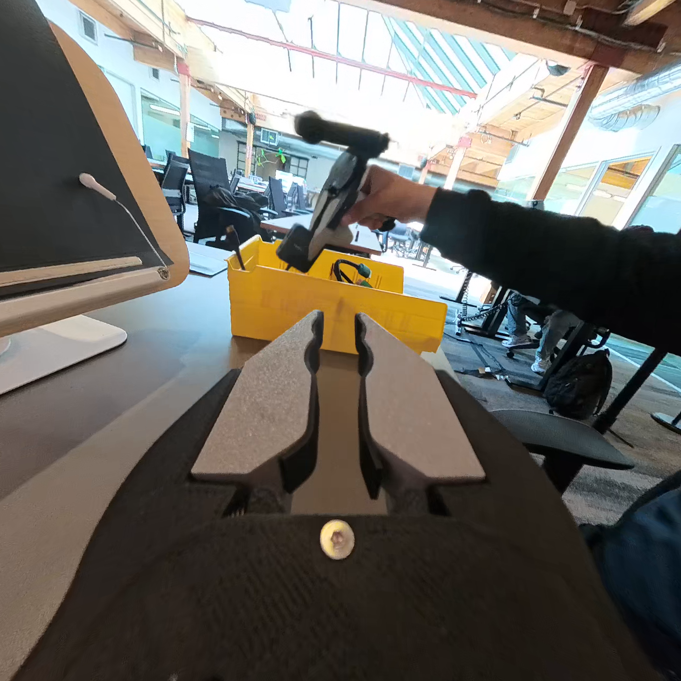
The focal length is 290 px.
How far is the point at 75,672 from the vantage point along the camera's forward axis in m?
0.037

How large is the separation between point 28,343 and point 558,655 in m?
0.407

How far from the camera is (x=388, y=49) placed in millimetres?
4644

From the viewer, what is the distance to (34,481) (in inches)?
6.82

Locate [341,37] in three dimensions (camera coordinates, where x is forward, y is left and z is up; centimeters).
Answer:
(458.9, -2.0, 487.4)

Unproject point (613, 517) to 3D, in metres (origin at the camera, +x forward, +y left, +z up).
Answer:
(1.244, -1.187, -0.770)

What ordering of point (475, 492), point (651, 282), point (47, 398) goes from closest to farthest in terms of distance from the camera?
point (475, 492), point (47, 398), point (651, 282)

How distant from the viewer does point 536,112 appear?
4.714m

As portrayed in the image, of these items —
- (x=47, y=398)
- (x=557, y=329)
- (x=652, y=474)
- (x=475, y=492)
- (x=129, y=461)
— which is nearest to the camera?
(x=475, y=492)

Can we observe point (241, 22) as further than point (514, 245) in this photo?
Yes

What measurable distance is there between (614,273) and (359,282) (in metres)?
0.349

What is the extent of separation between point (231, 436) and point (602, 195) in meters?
6.320

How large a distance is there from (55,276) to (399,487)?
0.874ft

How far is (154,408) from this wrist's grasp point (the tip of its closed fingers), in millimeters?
196

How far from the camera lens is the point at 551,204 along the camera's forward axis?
4.853 meters

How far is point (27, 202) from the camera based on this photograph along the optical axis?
0.199 m

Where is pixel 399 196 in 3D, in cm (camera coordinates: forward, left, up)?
(40.4, -8.3, 20.4)

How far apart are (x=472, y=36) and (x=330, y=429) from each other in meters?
4.825

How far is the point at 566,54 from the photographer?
314.4 cm

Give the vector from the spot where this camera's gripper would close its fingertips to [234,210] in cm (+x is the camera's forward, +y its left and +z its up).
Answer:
(168.6, 67.8, 82.0)

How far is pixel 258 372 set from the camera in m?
0.093

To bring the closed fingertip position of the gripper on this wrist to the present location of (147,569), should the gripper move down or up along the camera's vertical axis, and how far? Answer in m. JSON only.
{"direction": "down", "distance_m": 0.052}

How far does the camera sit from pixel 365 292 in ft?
1.159

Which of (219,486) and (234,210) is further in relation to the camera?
(234,210)

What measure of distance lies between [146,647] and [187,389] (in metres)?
0.262

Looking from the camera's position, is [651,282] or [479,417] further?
[651,282]

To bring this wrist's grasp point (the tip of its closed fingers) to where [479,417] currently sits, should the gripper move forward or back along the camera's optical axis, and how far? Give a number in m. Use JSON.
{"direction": "back", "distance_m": 0.075}
